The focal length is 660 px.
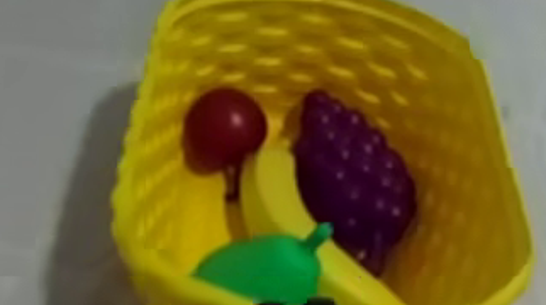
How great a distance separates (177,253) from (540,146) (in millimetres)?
300

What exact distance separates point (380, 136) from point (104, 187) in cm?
18.2

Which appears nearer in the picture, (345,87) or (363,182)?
(363,182)

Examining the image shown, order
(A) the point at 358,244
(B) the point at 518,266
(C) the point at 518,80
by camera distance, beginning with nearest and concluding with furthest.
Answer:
(B) the point at 518,266 < (A) the point at 358,244 < (C) the point at 518,80

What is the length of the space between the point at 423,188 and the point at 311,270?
131 mm

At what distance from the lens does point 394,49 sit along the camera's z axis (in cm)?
42.3

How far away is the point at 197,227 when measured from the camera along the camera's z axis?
39.7 centimetres

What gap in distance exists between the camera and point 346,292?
1.101ft

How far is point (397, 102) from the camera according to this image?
1.435ft

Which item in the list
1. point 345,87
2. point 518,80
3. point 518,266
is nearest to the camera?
point 518,266

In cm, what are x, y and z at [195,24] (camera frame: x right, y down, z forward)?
(-4.7, -7.8, 39.3)

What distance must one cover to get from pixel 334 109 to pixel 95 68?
0.642ft

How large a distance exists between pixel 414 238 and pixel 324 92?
0.115 meters

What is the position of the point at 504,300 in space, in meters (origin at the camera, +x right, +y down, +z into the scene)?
(0.100, 0.064, 0.267)

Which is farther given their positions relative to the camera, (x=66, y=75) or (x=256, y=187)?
(x=66, y=75)

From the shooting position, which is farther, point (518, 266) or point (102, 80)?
point (102, 80)

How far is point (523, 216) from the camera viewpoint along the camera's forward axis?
296 millimetres

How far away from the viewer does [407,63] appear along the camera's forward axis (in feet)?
1.389

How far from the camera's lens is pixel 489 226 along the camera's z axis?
33.0 cm

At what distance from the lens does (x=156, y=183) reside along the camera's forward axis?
35.2 centimetres

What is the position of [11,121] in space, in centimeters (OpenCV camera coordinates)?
(-19.1, -2.4, 45.3)

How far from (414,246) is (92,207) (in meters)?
0.204

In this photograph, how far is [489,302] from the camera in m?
0.262
